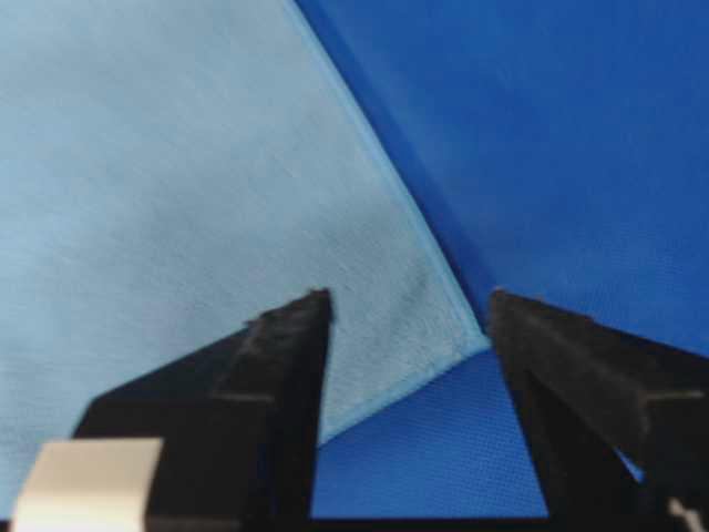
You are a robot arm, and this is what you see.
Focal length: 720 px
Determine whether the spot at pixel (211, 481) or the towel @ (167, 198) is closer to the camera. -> the spot at pixel (211, 481)
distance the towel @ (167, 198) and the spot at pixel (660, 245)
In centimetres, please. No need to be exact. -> 17 centimetres
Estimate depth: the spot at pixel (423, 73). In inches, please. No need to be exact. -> 11 inches
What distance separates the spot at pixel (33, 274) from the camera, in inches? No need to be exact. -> 10 inches
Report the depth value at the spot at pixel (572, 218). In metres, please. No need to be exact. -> 0.25 metres
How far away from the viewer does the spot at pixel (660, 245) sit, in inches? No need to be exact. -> 10 inches
